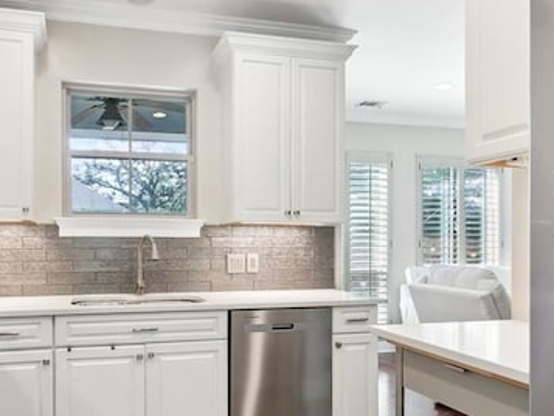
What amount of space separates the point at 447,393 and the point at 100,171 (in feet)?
7.89

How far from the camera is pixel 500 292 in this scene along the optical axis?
4089 mm

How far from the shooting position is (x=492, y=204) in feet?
22.8

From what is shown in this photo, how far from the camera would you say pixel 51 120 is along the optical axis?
9.90 feet

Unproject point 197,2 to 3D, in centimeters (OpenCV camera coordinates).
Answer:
(-49, -124, 314)

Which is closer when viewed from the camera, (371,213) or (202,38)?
(202,38)

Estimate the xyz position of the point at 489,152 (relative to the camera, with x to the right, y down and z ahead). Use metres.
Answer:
(0.71, -0.18, 1.89)

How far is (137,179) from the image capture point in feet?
10.8

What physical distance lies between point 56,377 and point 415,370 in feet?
5.64

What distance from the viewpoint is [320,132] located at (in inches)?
133

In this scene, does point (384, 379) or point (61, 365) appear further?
point (384, 379)

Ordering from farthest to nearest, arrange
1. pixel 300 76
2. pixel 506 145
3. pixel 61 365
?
pixel 300 76
pixel 61 365
pixel 506 145

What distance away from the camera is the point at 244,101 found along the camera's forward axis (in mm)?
3181

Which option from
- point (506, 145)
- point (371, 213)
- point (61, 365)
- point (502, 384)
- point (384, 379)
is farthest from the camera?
point (371, 213)

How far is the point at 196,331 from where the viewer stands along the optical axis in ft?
8.95

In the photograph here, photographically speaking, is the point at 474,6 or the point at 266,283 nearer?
the point at 474,6

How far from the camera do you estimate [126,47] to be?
10.6 ft

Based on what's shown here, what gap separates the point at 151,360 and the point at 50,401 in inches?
21.5

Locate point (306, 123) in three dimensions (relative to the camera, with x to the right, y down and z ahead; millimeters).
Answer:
(169, -529, 3335)

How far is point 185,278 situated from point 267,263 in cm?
58

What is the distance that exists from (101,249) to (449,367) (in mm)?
2163

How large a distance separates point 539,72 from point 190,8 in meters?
2.50

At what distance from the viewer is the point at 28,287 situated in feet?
9.46
